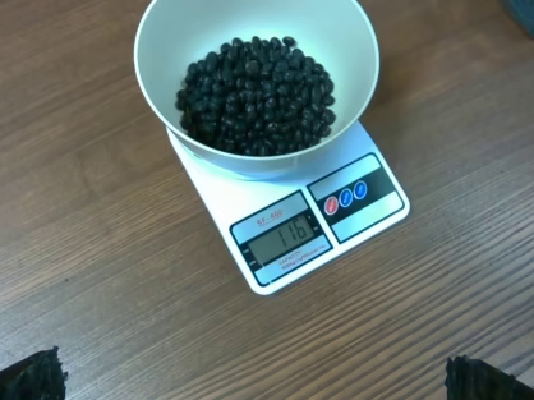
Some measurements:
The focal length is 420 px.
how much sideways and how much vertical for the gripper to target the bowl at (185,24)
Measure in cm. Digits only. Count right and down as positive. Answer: -6.2, -7.4
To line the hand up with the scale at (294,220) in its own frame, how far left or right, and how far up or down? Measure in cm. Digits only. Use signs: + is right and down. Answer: +2.3, +6.8
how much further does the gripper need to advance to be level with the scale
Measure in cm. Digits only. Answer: 23.4
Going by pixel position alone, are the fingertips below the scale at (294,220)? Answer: yes
